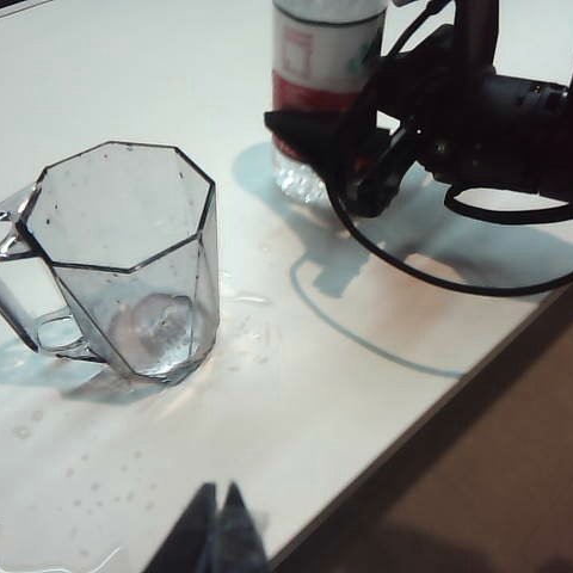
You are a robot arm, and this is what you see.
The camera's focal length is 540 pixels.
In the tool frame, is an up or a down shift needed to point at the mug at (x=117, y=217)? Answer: down
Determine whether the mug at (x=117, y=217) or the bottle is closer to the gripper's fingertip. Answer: mug
